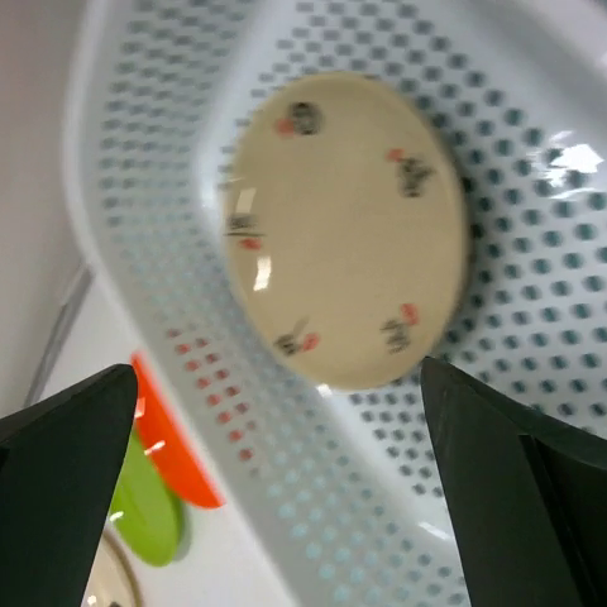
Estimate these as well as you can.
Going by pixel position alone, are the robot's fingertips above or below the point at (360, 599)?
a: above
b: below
a
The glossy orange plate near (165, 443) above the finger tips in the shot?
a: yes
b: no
b
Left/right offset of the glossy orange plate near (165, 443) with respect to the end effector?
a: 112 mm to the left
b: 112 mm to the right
a
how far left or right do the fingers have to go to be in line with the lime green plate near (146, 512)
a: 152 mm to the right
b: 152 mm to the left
b
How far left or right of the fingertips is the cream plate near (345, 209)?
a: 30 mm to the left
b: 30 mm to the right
b
